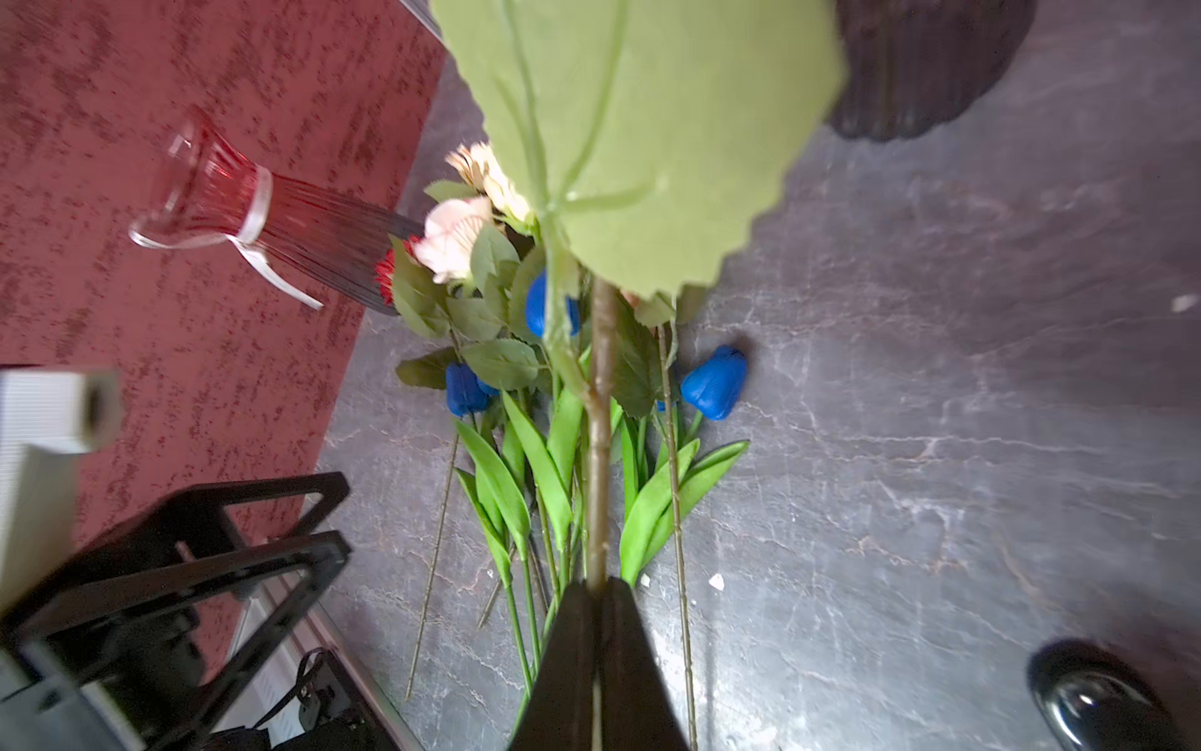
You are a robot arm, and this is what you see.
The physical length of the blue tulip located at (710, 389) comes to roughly 1.6 inches.
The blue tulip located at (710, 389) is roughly 1.1 inches across.
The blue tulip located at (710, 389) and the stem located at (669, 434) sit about 1.4 inches from each other.
